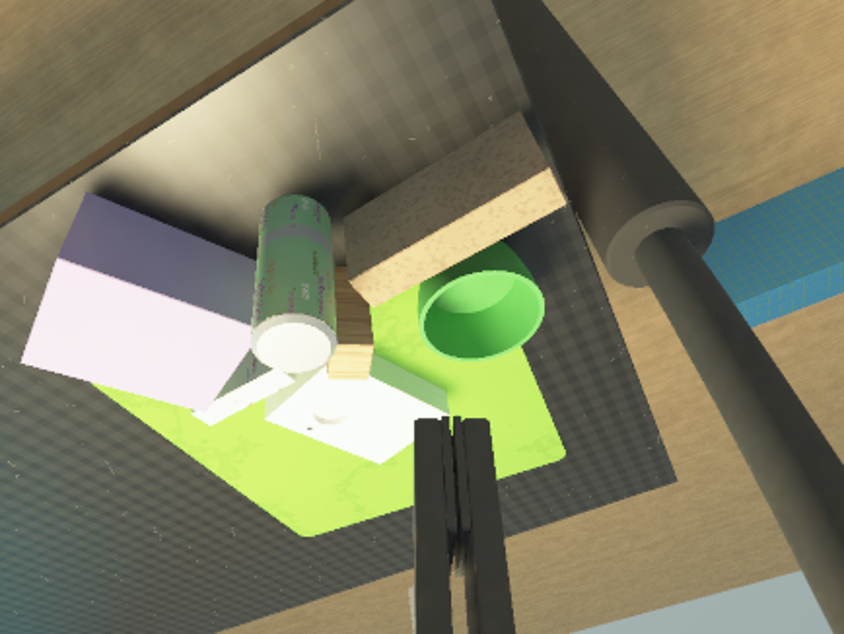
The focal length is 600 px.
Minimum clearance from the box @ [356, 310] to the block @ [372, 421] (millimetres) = 39
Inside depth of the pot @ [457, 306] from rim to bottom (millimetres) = 48
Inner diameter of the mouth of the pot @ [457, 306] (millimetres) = 94
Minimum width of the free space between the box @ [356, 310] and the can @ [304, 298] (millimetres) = 21
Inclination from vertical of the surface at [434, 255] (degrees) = 90
